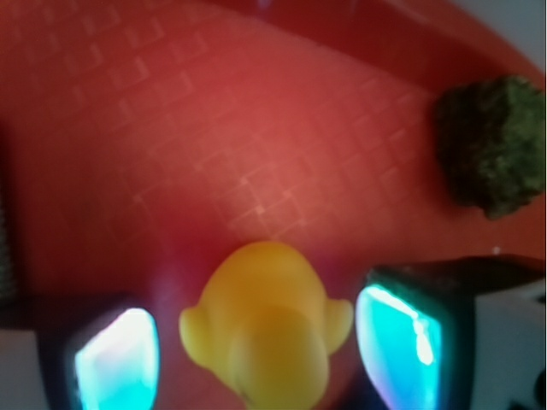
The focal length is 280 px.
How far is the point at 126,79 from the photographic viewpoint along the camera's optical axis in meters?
0.06

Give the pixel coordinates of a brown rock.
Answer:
(491, 145)

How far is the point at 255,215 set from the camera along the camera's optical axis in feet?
0.22

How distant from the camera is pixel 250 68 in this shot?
6.6 cm

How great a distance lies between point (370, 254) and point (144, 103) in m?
0.07

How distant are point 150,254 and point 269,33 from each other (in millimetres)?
59

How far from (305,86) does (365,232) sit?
0.04 meters

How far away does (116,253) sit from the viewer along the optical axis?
61 millimetres

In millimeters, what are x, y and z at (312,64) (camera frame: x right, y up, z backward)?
(13, 36, -69)

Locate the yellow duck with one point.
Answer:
[261,329]

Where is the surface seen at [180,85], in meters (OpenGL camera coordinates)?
(-0.018, 0.028, -0.064)

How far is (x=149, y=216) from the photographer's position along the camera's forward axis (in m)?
0.06

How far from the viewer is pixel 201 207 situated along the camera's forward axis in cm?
6.5

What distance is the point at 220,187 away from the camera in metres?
0.07

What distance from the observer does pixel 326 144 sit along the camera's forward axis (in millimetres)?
70
